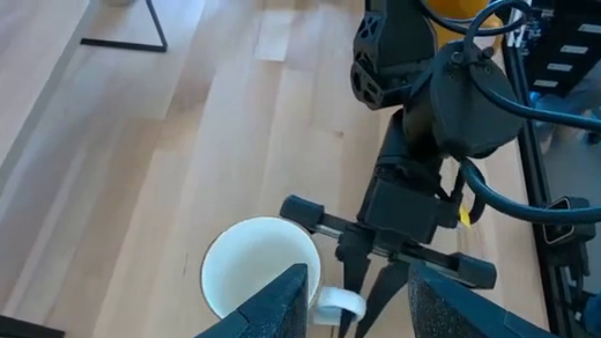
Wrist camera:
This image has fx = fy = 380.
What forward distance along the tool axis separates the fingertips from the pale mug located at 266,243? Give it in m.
around 0.172 metres

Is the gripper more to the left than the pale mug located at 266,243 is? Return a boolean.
false

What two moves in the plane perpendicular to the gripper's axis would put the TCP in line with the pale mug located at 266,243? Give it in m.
left by 0.055 metres, down by 0.069 metres

